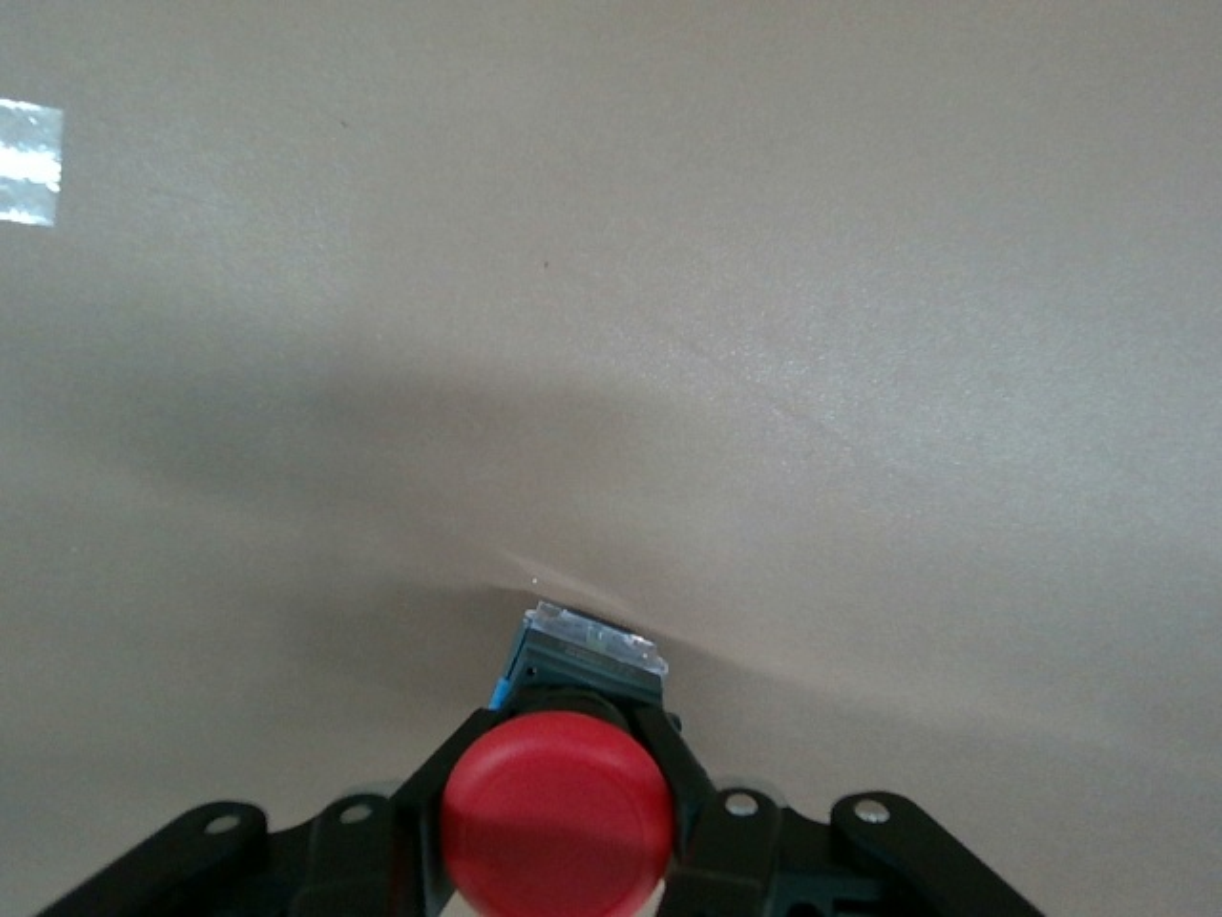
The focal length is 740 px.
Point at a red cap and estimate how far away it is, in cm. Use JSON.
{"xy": [558, 822], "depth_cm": 12.4}
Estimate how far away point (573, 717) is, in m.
0.132
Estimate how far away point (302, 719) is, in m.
0.206
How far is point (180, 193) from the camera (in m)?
0.191
